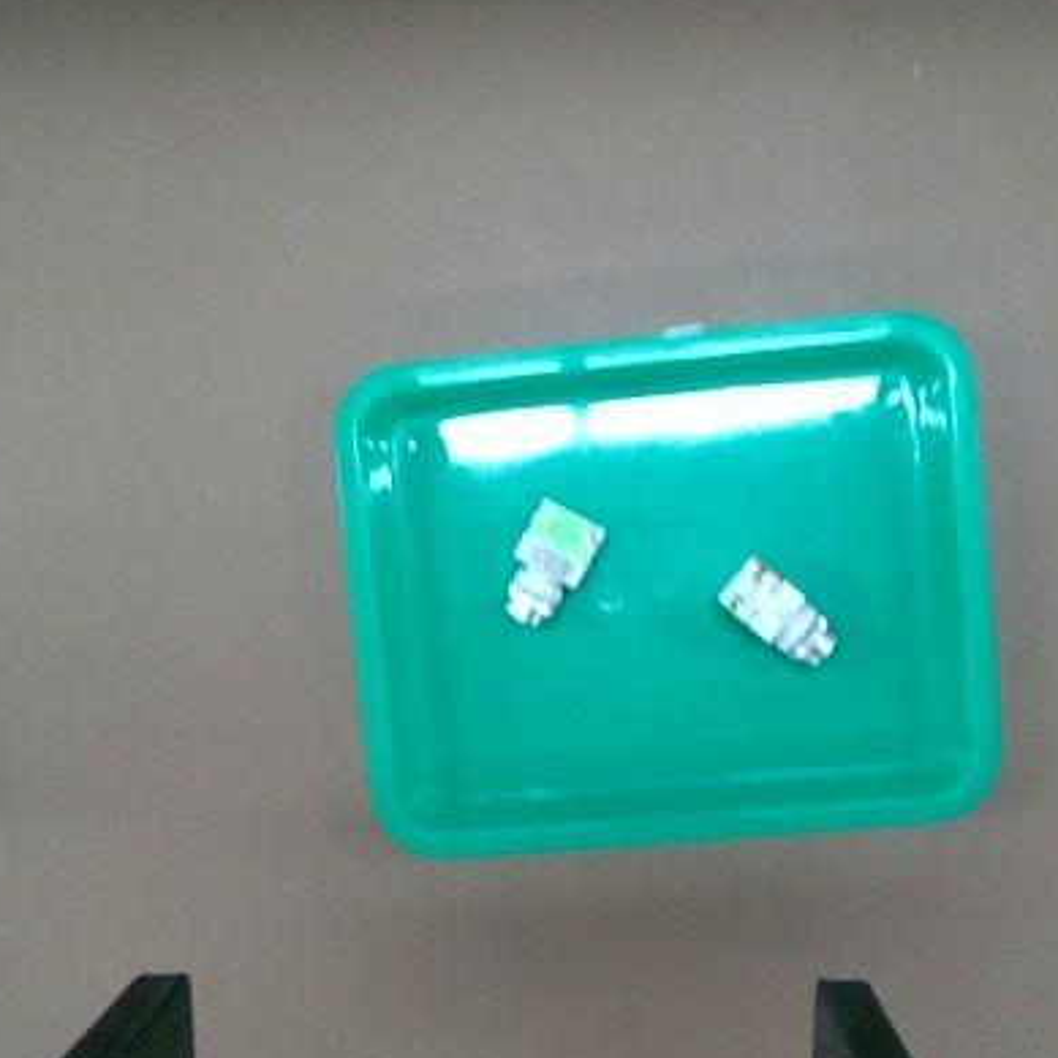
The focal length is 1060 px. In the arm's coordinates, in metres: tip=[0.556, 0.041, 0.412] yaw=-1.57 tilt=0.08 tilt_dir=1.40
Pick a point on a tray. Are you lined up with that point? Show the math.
Tray: at (803, 444)
Where the gripper would land: (619, 660)
Gap right in the image ≈ 0.101 m
Gap up in the image ≈ 0.116 m
Image right, in the arm's axes = (cos(yaw), sin(yaw)) = (cos(-1.57), sin(-1.57)) = (0.001, -1.000)
Image up, in the arm's axes = (-sin(yaw), cos(yaw)) = (1.000, 0.001)
Move = gap right × image right + gap up × image up = 0.101 × (0.001, -1.000) + 0.116 × (1.000, 0.001) = (0.116, -0.101) m
New position = tip + move = (0.556, 0.041) + (0.116, -0.101) = (0.672, -0.060) m
Length of the move = √(0.116² + (-0.101)²) = 0.154 m
Lined up (within 0.02 m)? 0.154 ≥ 0.02, so no
